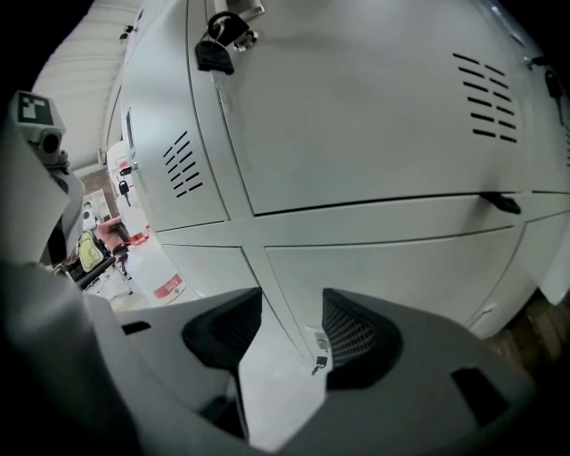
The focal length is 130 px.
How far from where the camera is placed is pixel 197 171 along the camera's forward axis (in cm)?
11.4

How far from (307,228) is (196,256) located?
0.635 ft

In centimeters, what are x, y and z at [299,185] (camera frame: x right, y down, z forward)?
(0.9, -2.6, 8.9)

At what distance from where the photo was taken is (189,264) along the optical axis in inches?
8.75

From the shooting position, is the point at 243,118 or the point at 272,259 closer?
the point at 243,118

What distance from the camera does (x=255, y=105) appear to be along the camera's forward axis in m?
0.07

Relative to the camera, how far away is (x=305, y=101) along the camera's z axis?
62 millimetres

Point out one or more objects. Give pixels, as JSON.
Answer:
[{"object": "key", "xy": [215, 52]}]

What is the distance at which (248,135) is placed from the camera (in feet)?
0.27

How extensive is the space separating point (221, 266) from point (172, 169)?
0.469 feet

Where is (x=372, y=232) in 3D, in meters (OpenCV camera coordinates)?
(0.060, 0.005, 0.085)

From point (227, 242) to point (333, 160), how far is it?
0.437 ft

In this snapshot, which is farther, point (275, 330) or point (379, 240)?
point (275, 330)

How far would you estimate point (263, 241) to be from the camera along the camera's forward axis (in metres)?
0.12

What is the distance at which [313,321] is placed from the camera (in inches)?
6.36

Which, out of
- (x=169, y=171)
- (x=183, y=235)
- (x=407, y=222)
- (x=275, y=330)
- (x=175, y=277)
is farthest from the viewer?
(x=175, y=277)

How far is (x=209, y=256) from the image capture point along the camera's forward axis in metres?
0.18

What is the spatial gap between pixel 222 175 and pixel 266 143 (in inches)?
1.99
